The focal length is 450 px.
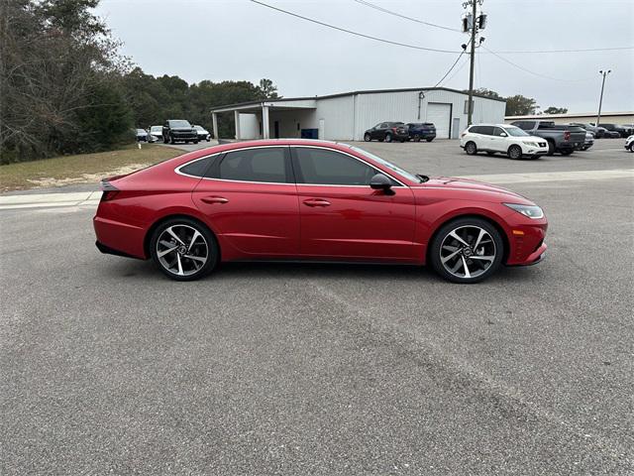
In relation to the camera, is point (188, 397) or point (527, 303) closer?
point (188, 397)

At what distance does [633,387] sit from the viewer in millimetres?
2887

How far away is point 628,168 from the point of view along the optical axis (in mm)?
19469

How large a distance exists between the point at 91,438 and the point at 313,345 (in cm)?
160

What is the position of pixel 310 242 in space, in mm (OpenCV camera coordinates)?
(-69, 48, 4812)

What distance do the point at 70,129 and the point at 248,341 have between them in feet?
91.6

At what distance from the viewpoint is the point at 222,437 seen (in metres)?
2.48

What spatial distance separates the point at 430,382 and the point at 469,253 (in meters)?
2.13

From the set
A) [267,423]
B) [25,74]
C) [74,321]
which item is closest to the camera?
[267,423]

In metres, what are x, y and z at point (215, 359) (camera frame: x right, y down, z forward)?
(-0.75, 0.89, 3.30)

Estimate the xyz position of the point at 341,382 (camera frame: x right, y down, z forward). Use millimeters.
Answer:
(162, 961, 2988)

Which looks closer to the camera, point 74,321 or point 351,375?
point 351,375

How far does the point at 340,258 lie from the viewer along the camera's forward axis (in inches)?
192

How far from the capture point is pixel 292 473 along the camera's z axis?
2.22m

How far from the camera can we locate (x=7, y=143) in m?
23.1

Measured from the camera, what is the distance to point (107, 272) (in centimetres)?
540

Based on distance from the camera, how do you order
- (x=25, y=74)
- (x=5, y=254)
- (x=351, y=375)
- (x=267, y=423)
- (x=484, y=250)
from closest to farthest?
(x=267, y=423), (x=351, y=375), (x=484, y=250), (x=5, y=254), (x=25, y=74)

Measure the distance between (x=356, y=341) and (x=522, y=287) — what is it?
7.26 feet

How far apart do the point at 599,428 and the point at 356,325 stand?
72.8 inches

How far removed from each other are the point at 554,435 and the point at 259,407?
1.68 meters

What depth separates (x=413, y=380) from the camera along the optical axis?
9.86ft

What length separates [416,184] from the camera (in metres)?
4.80
